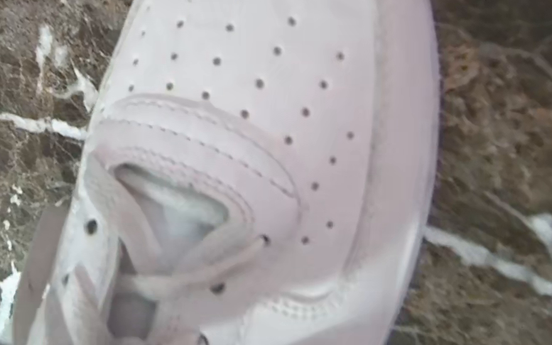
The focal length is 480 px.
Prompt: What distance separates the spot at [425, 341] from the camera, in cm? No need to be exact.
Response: About 18 centimeters.

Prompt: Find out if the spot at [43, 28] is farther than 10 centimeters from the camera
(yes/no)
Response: Yes.

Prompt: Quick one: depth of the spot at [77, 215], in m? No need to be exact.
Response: About 0.11 meters.

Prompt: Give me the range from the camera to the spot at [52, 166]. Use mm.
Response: About 189 millimeters.

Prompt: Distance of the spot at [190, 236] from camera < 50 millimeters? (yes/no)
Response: No.

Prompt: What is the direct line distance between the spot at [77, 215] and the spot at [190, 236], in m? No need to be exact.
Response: About 0.03 meters.

